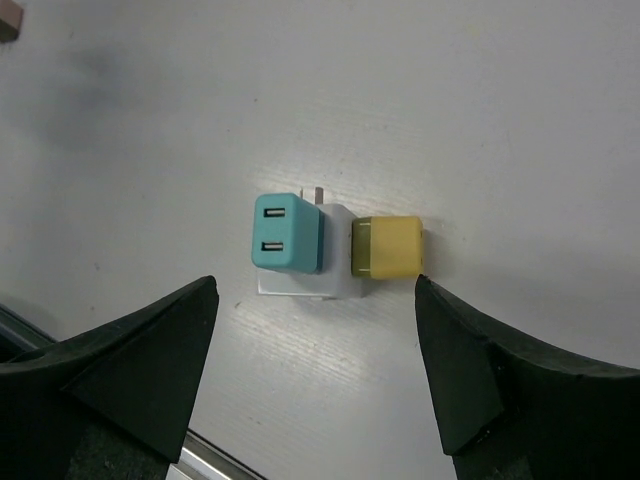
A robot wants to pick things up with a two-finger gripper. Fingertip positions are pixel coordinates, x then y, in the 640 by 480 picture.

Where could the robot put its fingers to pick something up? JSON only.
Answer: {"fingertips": [[287, 305], [345, 188]]}

